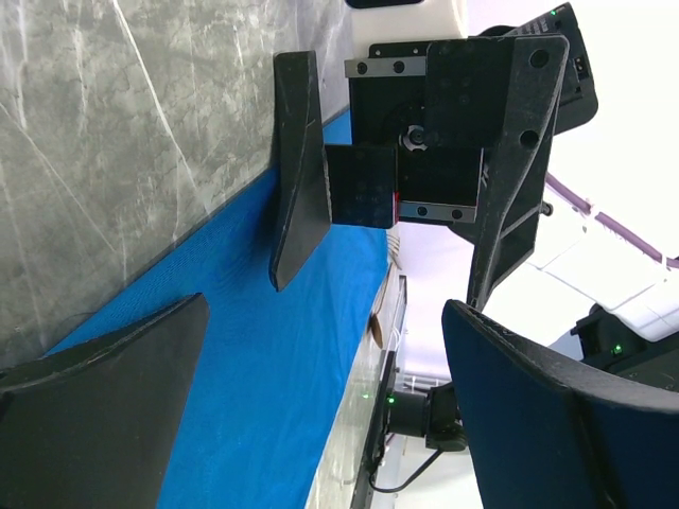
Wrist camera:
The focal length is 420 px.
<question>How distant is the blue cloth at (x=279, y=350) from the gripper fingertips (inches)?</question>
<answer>I'd put it at 4.2 inches.</answer>
